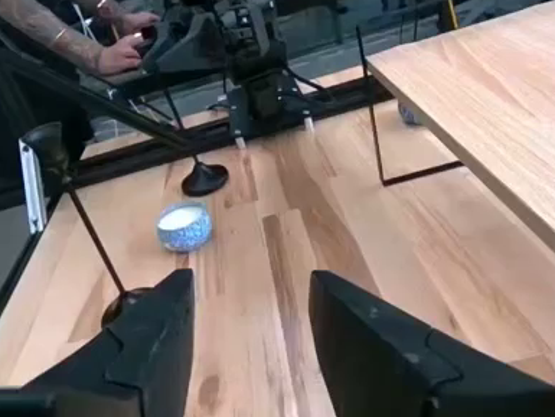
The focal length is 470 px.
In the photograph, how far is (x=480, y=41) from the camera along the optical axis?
0.437m

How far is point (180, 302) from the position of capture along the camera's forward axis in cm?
8.5

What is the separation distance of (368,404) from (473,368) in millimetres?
20

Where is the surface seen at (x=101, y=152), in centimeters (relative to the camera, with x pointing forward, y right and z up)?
(80.2, -31.5, 10.1)

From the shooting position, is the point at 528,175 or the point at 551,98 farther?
the point at 551,98

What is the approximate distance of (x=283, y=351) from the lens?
0.387m

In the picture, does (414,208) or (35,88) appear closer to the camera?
(414,208)

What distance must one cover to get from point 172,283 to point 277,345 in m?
0.316

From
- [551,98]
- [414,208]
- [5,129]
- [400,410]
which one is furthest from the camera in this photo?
[5,129]

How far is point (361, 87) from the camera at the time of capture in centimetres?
77.1

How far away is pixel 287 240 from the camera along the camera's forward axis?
0.506 meters

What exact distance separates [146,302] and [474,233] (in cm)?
42.5

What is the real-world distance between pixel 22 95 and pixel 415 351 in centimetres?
73.3

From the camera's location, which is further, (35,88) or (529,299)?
(35,88)

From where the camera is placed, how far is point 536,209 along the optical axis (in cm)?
24.0

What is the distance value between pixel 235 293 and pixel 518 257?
0.248 metres

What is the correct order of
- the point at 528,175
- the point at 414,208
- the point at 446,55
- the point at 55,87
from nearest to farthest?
the point at 528,175 < the point at 446,55 < the point at 414,208 < the point at 55,87

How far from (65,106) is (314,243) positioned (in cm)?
50.7

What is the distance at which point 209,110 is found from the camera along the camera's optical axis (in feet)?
2.882

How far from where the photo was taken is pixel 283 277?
46.0cm

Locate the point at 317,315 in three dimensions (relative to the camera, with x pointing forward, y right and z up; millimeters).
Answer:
(100, 8, -22)

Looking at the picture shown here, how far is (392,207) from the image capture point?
515mm

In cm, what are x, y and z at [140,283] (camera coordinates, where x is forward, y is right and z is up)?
(49.8, -15.1, -8.2)
